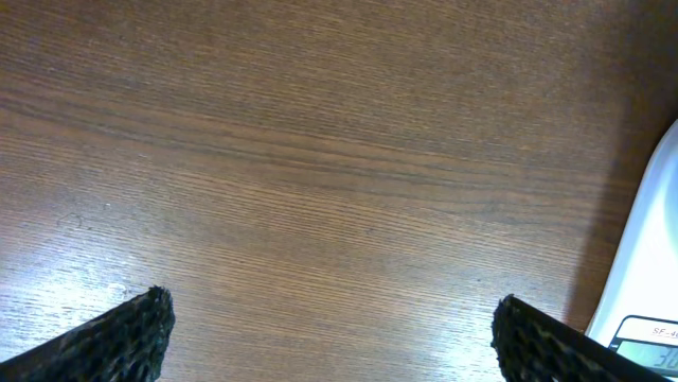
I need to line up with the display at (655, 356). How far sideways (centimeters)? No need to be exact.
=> 20cm to the right.
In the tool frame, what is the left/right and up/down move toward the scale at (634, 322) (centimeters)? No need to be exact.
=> 18cm to the right / 9cm down.
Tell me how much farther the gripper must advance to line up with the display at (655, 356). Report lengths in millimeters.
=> Around 81mm.
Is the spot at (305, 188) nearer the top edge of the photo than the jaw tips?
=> Yes.
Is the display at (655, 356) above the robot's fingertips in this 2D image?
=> No.
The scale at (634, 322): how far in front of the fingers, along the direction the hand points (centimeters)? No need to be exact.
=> Around 8cm.
